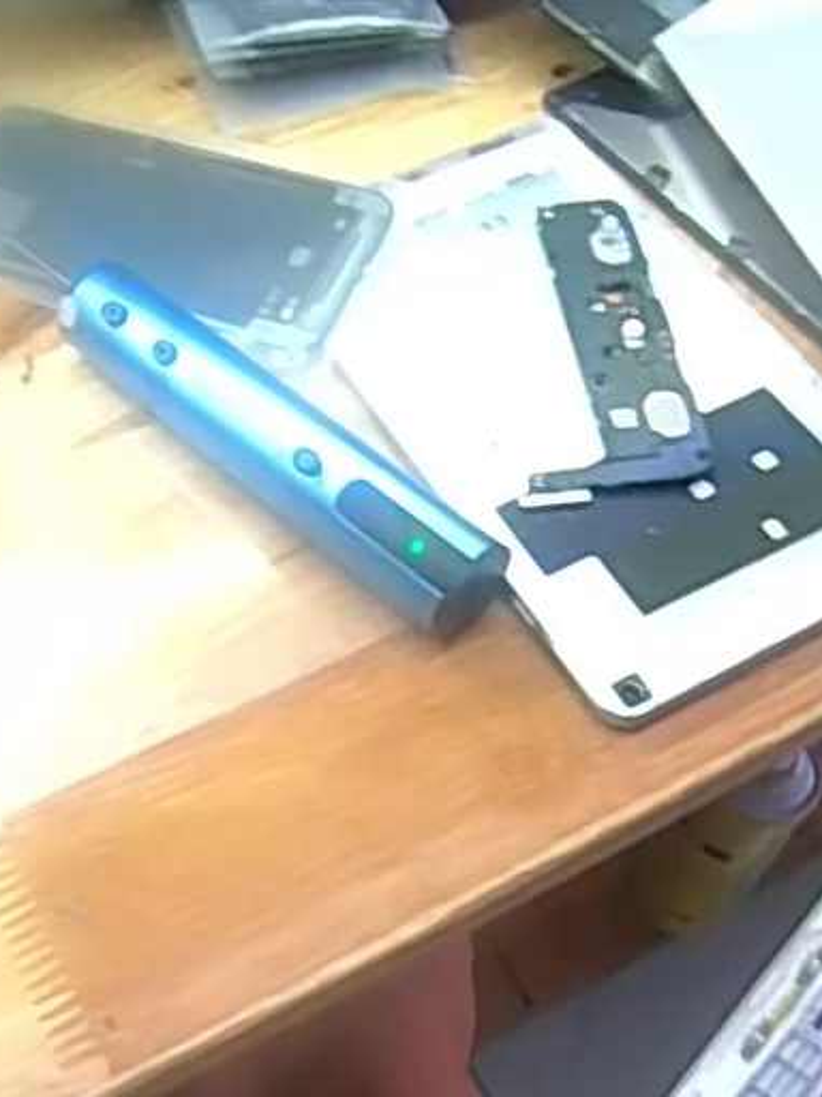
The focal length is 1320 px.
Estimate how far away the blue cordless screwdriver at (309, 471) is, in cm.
36.7
